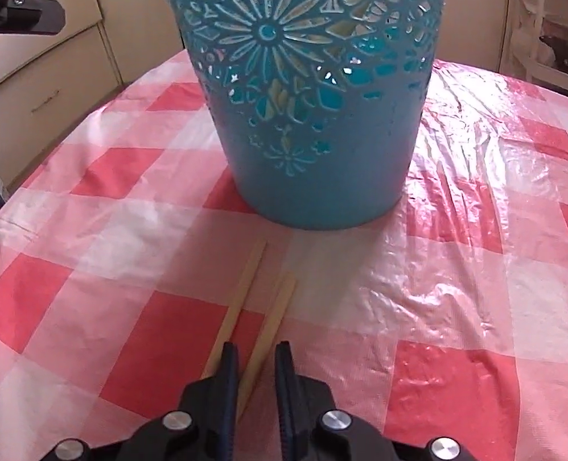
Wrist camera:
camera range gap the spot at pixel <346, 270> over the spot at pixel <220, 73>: 3.4cm
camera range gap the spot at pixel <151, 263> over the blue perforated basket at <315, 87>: 5.1cm
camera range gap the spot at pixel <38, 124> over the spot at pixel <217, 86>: 86.6cm
